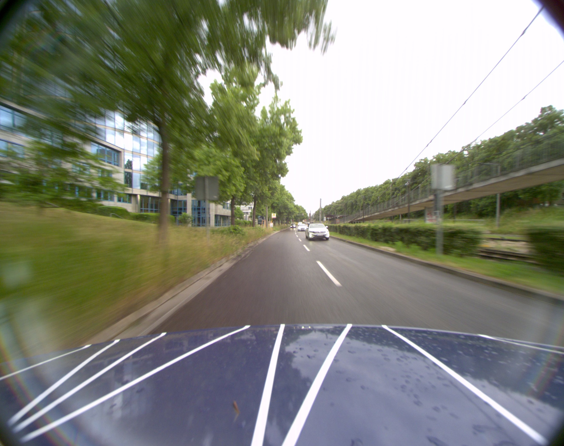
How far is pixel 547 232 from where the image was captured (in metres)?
4.97

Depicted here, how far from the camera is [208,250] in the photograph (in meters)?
7.43

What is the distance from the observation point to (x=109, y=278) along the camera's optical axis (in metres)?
3.35

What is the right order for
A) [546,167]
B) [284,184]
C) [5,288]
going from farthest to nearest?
[284,184] > [546,167] > [5,288]

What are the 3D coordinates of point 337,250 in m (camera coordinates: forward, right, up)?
(11.00, 3.02, -1.37)

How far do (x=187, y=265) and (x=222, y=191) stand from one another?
4652 millimetres

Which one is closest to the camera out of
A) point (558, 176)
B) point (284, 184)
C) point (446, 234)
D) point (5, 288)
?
point (5, 288)

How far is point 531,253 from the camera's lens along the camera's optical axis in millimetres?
5397

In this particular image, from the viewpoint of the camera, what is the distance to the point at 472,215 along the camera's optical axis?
39.0 metres

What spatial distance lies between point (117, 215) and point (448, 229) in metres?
30.6

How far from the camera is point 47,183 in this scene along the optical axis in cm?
1061

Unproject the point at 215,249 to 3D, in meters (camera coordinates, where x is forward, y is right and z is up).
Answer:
(7.88, -2.68, -0.97)

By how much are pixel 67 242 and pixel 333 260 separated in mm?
8081

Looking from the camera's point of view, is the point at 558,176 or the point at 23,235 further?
the point at 558,176

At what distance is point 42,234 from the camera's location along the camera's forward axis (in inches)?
185

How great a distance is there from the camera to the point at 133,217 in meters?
25.8

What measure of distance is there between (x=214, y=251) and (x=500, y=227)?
42.1m

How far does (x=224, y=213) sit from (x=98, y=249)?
160 feet

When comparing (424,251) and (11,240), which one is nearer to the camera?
(11,240)

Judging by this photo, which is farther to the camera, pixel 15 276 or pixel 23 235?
pixel 23 235

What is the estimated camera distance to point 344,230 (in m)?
23.0

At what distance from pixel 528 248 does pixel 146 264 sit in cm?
960

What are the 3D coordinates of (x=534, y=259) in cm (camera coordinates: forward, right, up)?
(536, 680, -94)
